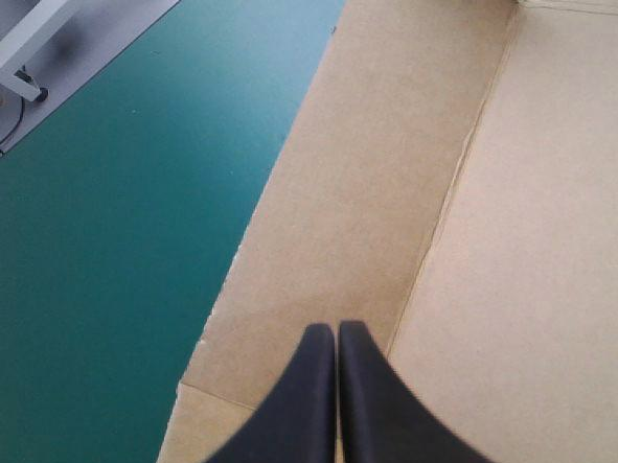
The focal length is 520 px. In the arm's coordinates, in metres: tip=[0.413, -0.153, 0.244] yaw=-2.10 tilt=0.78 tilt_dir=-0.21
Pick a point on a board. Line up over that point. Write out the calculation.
Board: at (523, 262)
Going straight down, the gripper lands at: (435, 393)
Error right in the picture ≈ 0.053 m
Error up in the picture ≈ 0.064 m
Picture right, in the arm's axes = (cos(yaw), sin(yaw)) = (cos(-2.10), sin(-2.10)) = (-0.505, -0.863)
Picture up, in the arm's axes = (-sin(yaw), cos(yaw)) = (0.863, -0.505)
Move = error right × picture right + error up × picture up = 0.053 × (-0.505, -0.863) + 0.064 × (0.863, -0.505) = (0.028, -0.078) m
New position = tip + move = (0.413, -0.153) + (0.028, -0.078) = (0.441, -0.231) m
Distance to move = √(0.028² + (-0.078)²) = 0.083 m
Lined up to begin with (within 0.02 m)? 0.083 ≥ 0.02, so no
